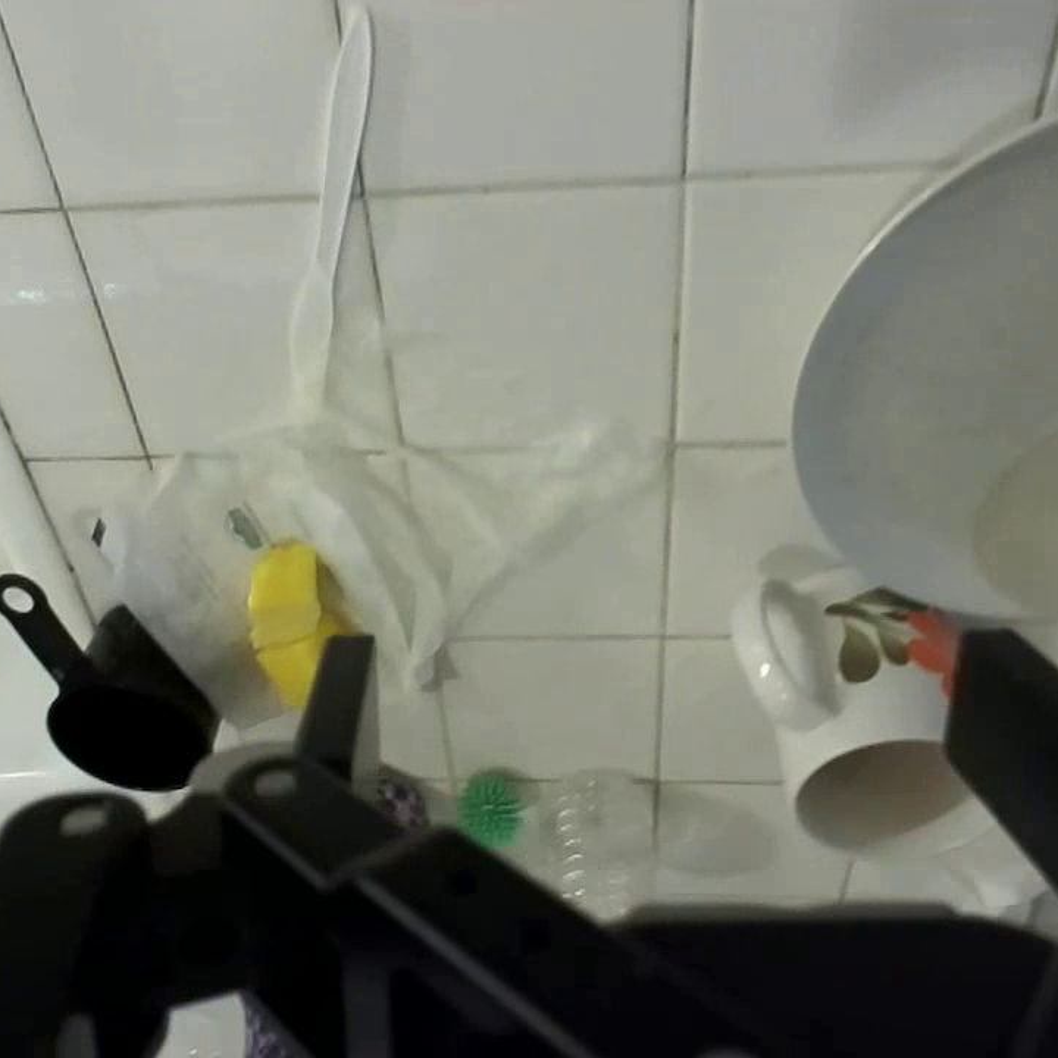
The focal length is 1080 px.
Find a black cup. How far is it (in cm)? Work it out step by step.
Location: (127, 717)
Opposite edges: (47, 720), (147, 632)
Apparent size = √((147 - 47)² + (720 - 632)²) = 133 px
Physical size ≈ 6.3 cm
Depth = focal length × physical size / apparent size = 1080 × 6.3 / 133 = 51.2 cm
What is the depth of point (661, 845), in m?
0.61
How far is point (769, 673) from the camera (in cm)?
40.0
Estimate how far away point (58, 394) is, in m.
0.45
